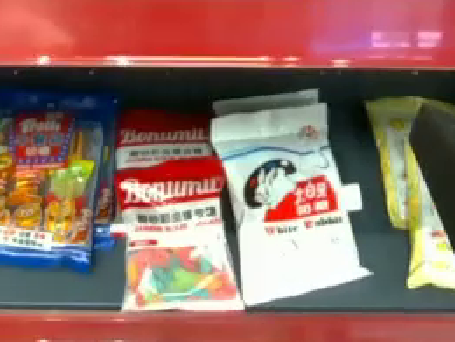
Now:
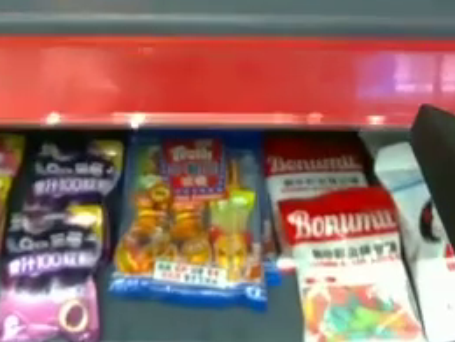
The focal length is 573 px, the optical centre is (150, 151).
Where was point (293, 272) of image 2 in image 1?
[123, 236]
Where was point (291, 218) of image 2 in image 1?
[123, 185]
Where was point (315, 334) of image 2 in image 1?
[134, 294]
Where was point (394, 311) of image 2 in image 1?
[211, 273]
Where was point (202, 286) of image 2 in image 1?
[28, 249]
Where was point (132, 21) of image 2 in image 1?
out of view
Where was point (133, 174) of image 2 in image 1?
out of view
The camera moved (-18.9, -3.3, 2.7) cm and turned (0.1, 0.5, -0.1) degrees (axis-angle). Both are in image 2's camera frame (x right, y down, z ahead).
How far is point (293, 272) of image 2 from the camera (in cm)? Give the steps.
In image 1: (123, 236)
Lens distortion: small
With the camera's turn undone = (123, 236) rotated by (-0.1, -0.5, 0.1) degrees = (118, 237)
Disparity in x = 118 - 293 = -175 px
Pixels from centre = 118 - 150 = -32 px
Depth = (focal length * move right - pixels from centre * move ahead) / disparity = (573 * (-18.9) - (-32) * 2.7) / (-175) = (-10829.7 - (-86.4)) / (-175) = -10743.3 / (-175) = 61.4 cm
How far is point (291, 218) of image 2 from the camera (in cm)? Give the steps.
In image 1: (123, 185)
Lens distortion: small
With the camera's turn undone = (123, 185) rotated by (-0.1, -0.5, 0.1) degrees = (118, 186)
Disparity in x = 118 - 291 = -173 px
Pixels from centre = 118 - 150 = -32 px
Depth = (focal length * move right - pixels from centre * move ahead) / disparity = (573 * (-18.9) - (-32) * 2.7) / (-173) = (-10829.7 - (-86.4)) / (-173) = -10743.3 / (-173) = 62.1 cm
